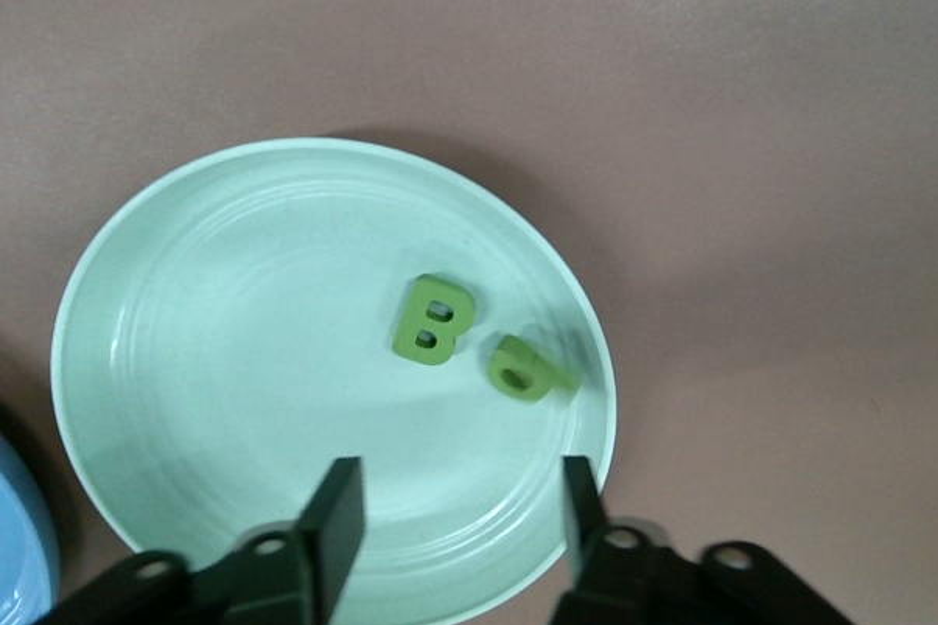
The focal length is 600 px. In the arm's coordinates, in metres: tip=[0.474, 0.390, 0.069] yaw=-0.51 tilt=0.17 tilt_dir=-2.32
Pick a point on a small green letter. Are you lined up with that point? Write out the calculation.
Small green letter: pixel (441, 308)
Where the gripper would land: (477, 375)
Error right in the picture ≈ -0.012 m
Error up in the picture ≈ 0.027 m
Picture right, in the arm's axes = (cos(yaw), sin(yaw)) = (cos(-0.51), sin(-0.51)) = (0.873, -0.488)
Picture up, in the arm's axes = (-sin(yaw), cos(yaw)) = (0.488, 0.873)
Move = error right × picture right + error up × picture up = -0.012 × (0.873, -0.488) + 0.027 × (0.488, 0.873) = (0.003, 0.029) m
New position = tip + move = (0.474, 0.390) + (0.003, 0.029) = (0.477, 0.419) m
Distance to move = √(0.003² + 0.029²) = 0.029 m
Lined up (within 0.02 m)? 0.029 ≥ 0.02, so no
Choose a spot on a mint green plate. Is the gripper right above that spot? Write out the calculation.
Mint green plate: pixel (226, 363)
Where the gripper would land: (477, 375)
Error right in the picture ≈ -0.095 m
Error up in the picture ≈ 0.004 m
Picture right, in the arm's axes = (cos(yaw), sin(yaw)) = (cos(-0.51), sin(-0.51)) = (0.873, -0.488)
Picture up, in the arm's axes = (-sin(yaw), cos(yaw)) = (0.488, 0.873)
Move = error right × picture right + error up × picture up = -0.095 × (0.873, -0.488) + 0.004 × (0.488, 0.873) = (-0.081, 0.050) m
New position = tip + move = (0.474, 0.390) + (-0.081, 0.050) = (0.393, 0.440) m
Distance to move = √((-0.081)² + 0.050²) = 0.095 m
Lined up (within 0.02 m)? 0.095 ≥ 0.02, so no
